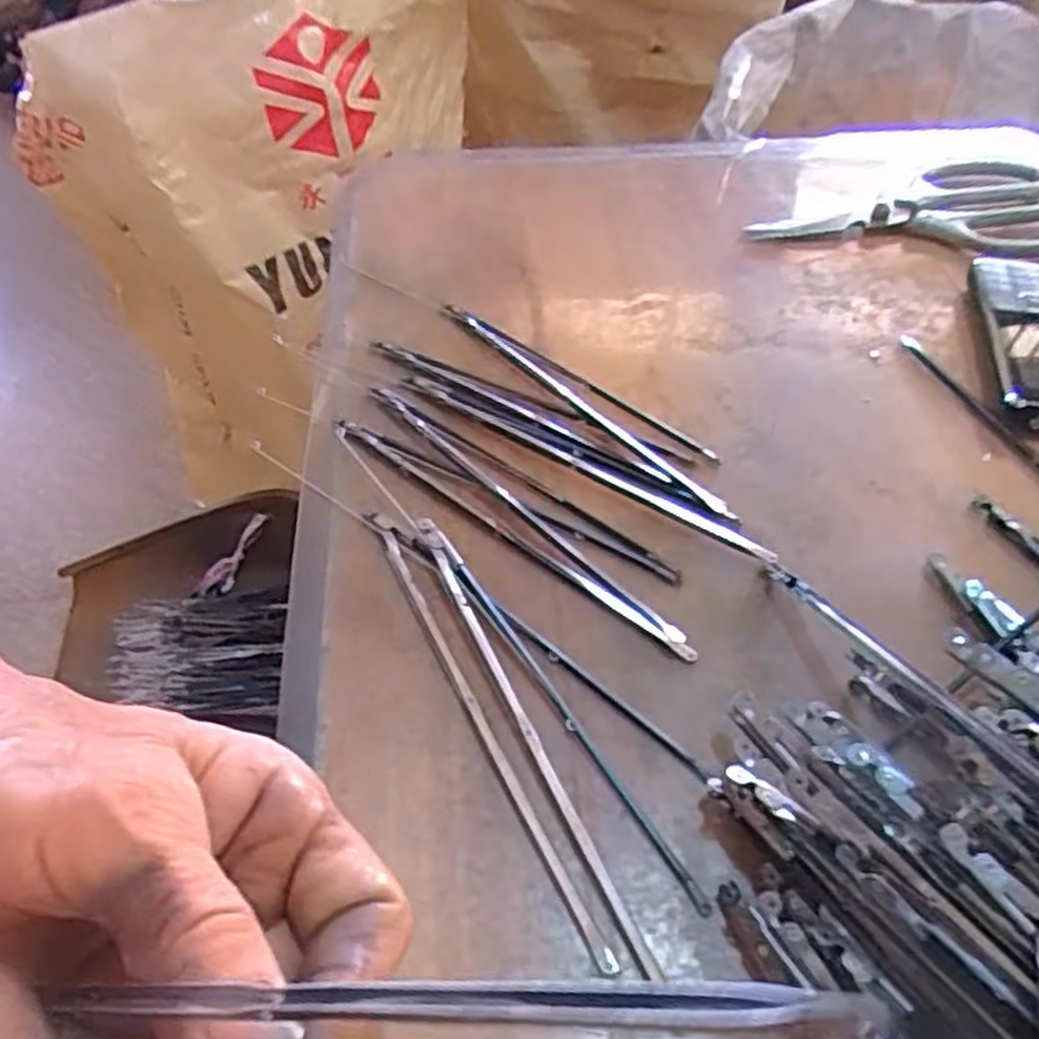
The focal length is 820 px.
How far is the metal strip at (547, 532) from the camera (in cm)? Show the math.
Edge pixels: (376, 389), (684, 644)
Physical size ≈ 16.5 cm
Size in the image = √((684 - 376)² + (644 - 389)²) = 400 px
Depth = focal length × physical size / size in the image = 820 × 16.5 / 400 = 33.8 cm
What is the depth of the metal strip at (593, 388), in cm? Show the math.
Edge pixels: (444, 307), (719, 461)
Physical size ≈ 15.0 cm
Size in the image = √((719 - 444)² + (461 - 307)²) = 315 px
Depth = focal length × physical size / size in the image = 820 × 15.0 / 315 = 39.0 cm
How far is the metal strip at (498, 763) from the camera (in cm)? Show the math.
Edge pixels: (375, 513), (611, 976)
Physical size ≈ 17.8 cm
Size in the image = √((611 - 375)² + (976 - 513)²) = 520 px
Depth = focal length × physical size / size in the image = 820 × 17.8 / 520 = 28.1 cm
